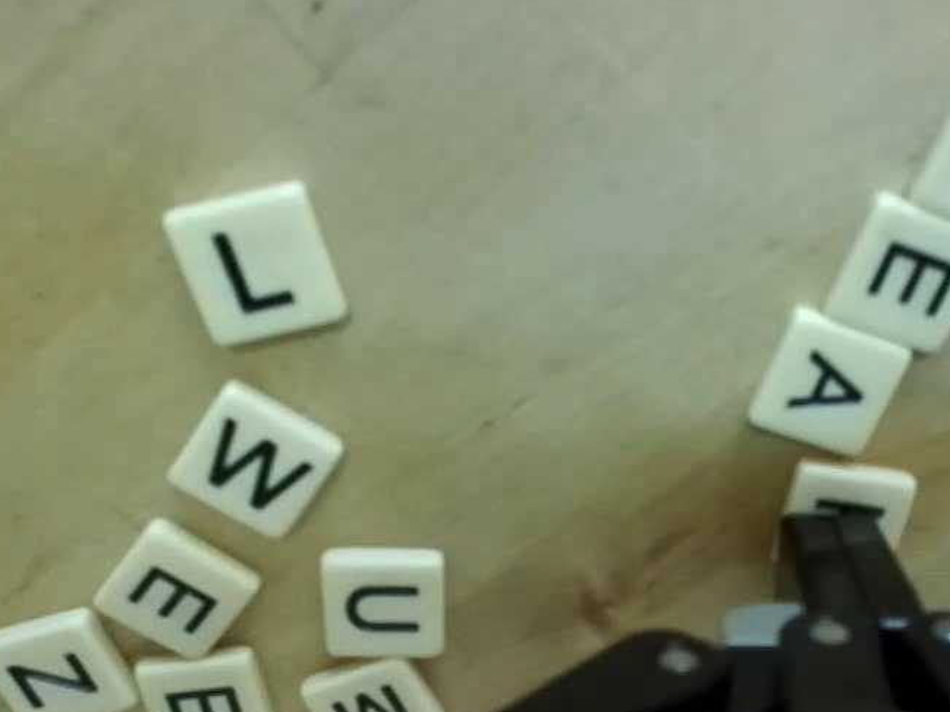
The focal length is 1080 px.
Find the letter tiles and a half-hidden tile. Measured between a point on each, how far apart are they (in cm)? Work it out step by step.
Letter tiles: pixel (257, 460), depth ~ 15.6 cm
Half-hidden tile: pixel (855, 487), depth ~ 17.0 cm
Difference in the image plane ~ 9.0 cm
Depth difference = 17.0 - 15.6 = 1.4 cm
Straight-line distance = sqrt(difference in the image plane**2 + depth difference**2) = sqrt(9.0**2 + 1.4**2) = 9.1 cm
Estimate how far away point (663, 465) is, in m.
0.167
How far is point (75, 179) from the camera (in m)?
0.140
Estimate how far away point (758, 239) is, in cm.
15.1
